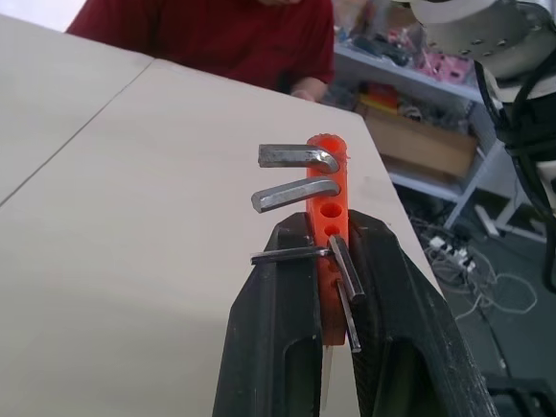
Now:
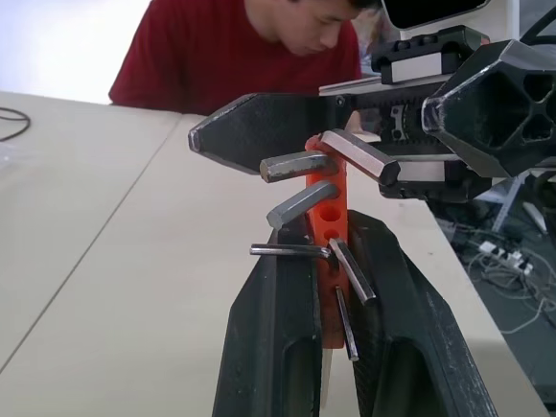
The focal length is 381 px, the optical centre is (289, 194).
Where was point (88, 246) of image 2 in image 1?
[34, 171]
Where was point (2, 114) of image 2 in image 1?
out of view
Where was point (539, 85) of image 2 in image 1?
moved
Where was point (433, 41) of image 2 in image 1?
moved
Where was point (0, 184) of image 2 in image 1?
out of view
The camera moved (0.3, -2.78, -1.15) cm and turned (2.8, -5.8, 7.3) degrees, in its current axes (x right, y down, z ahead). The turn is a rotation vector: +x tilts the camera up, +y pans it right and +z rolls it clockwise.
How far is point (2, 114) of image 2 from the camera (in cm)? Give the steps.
Same point in image 1: out of view, so can't triangulate
Estimated depth: about 58.6 cm
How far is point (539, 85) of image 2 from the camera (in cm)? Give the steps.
Same point in image 1: it moved, so can't triangulate
Estimated depth: about 7.3 cm
